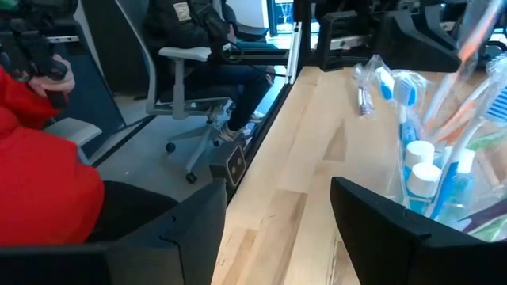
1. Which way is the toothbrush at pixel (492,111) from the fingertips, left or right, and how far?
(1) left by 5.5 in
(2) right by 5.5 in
2
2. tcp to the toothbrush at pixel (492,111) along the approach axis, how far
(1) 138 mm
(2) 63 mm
2
